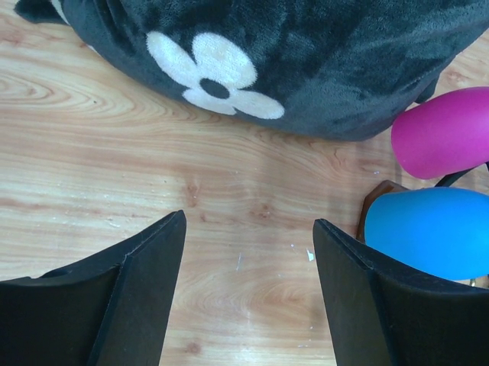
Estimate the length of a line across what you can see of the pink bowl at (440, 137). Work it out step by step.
Physical size ≈ 7.6 cm
Edges: (435, 98), (454, 172)
Apparent size = √((454 − 435)² + (172 − 98)²) = 76 px
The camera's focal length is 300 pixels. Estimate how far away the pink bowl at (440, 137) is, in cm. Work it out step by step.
Depth = focal length × physical size ÷ apparent size = 300 × 7.6 ÷ 76 = 30.0 cm
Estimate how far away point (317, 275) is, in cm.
37.9
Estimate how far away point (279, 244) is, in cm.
37.0
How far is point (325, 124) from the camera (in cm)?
28.4
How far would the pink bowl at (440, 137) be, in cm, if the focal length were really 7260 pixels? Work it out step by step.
Depth = focal length × physical size ÷ apparent size = 7260 × 7.6 ÷ 76 = 726.0 cm
